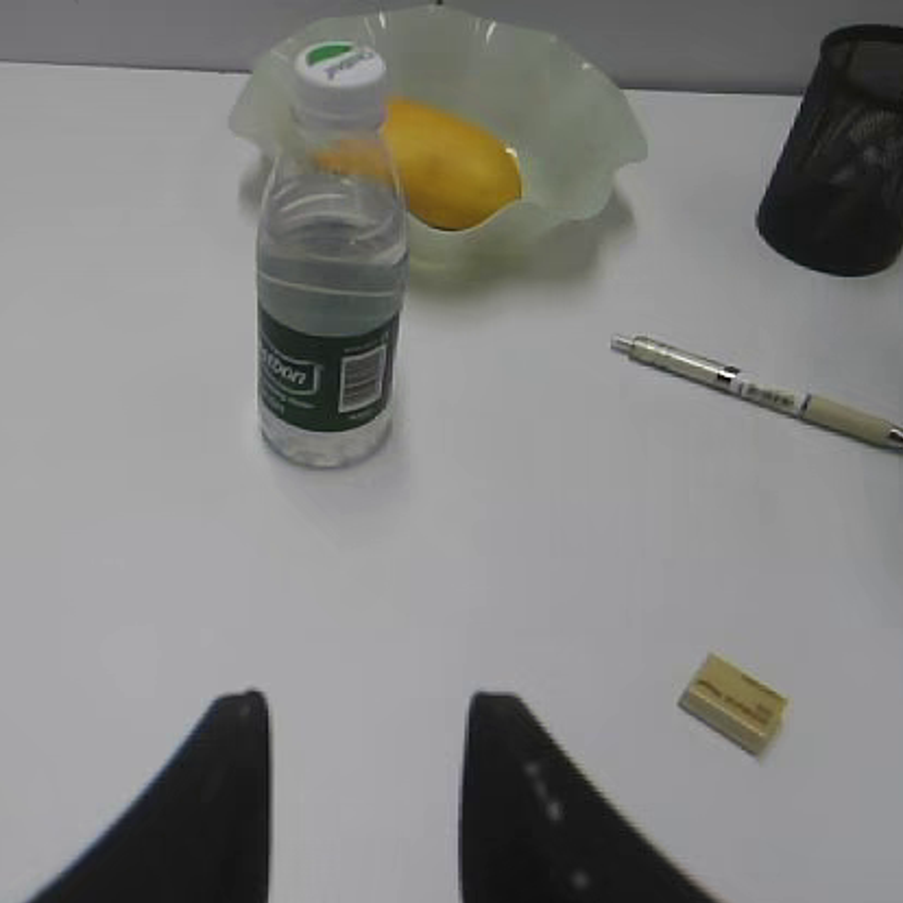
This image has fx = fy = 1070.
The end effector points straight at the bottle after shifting 0.01 m left and 0.02 m up.
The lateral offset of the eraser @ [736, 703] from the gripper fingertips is 0.14 m right.
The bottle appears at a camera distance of 0.39 m.
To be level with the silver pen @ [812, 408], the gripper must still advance 0.38 m.
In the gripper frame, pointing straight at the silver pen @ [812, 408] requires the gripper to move down.
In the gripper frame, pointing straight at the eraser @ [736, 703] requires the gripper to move down.
